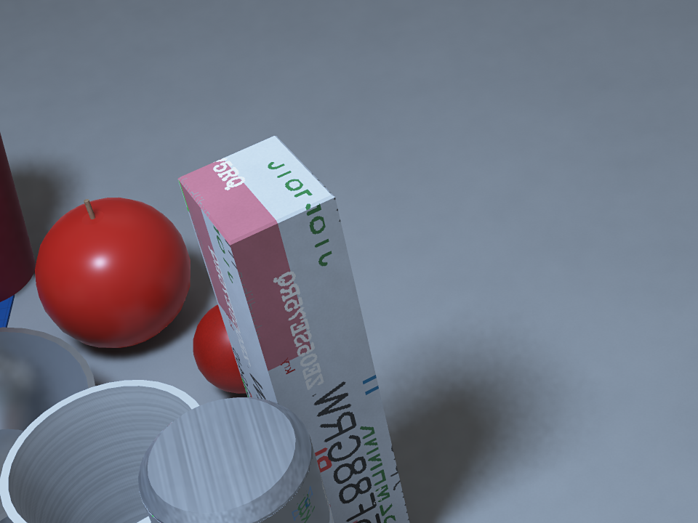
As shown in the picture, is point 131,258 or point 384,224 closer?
point 131,258

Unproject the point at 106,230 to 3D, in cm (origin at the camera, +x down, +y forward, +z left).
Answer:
(-1.4, 60.3, 11.1)

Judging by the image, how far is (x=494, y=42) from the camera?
797 millimetres

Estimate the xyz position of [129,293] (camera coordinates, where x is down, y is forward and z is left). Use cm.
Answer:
(1.5, 59.8, 10.0)

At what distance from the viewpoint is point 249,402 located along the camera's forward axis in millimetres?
403

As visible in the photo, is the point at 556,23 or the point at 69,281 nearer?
the point at 69,281

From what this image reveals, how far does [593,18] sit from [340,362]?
1.399ft

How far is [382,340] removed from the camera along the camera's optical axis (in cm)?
61.2

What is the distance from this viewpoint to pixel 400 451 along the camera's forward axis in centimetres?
55.7

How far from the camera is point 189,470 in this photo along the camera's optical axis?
15.19 inches

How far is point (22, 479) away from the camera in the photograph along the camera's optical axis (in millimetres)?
458

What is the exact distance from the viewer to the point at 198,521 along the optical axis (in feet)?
1.223

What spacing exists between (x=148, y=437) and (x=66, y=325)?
14.2 cm

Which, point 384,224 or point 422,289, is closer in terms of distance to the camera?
point 422,289

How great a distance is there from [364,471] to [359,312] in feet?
0.239

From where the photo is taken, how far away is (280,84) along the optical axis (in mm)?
803

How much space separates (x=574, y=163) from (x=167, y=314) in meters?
0.230

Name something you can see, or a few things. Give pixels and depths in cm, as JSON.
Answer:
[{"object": "box", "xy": [297, 317], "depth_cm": 42.4}]
